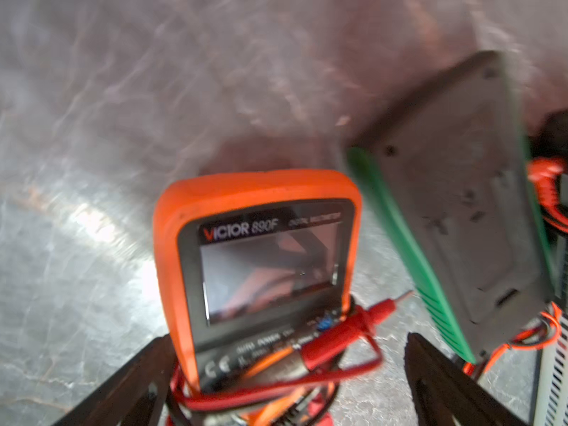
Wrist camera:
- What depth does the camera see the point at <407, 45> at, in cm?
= 12.8
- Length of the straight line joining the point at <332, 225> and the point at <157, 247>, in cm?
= 6.5
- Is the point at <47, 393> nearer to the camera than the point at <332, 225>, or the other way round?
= point at <332, 225>
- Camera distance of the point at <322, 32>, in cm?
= 11.6
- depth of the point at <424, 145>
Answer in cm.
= 11.3
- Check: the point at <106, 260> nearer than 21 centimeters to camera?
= yes
